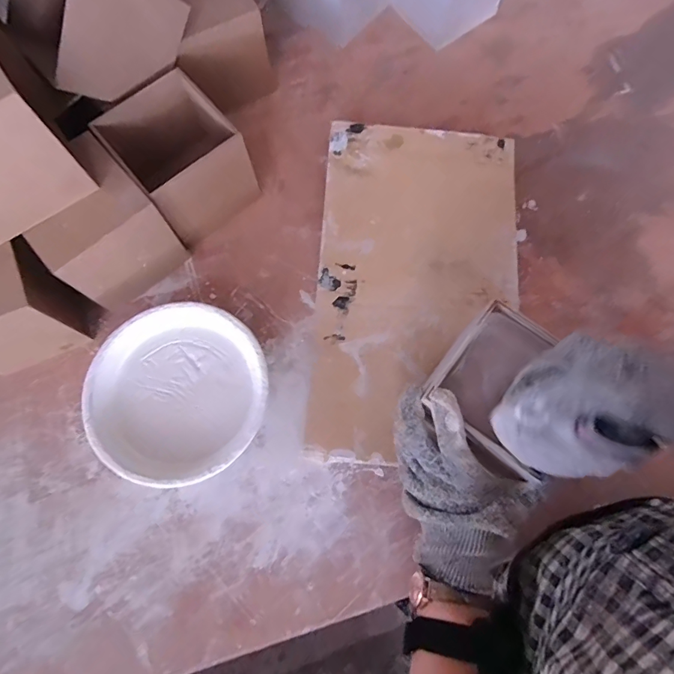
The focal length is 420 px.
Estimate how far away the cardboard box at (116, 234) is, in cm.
44.8
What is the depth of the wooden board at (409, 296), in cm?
48.3
